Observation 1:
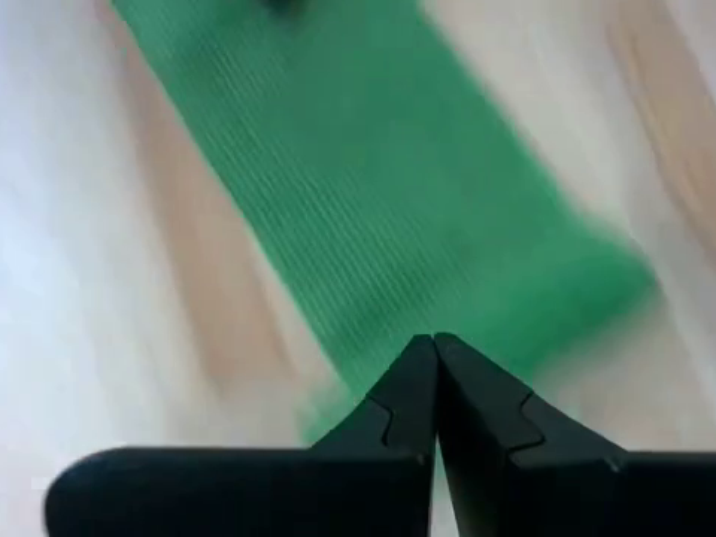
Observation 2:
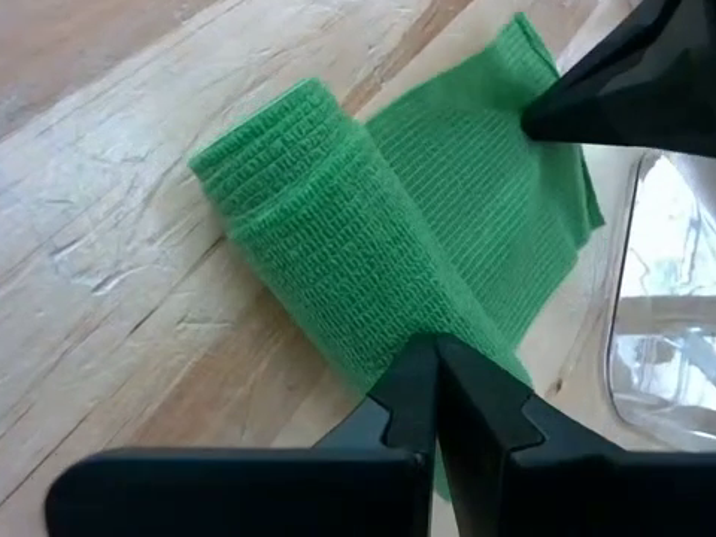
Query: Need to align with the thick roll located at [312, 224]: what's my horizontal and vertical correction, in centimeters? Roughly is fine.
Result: Left 3 centimeters, up 3 centimeters.
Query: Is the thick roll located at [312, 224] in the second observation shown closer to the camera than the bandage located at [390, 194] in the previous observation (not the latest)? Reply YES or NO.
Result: YES.
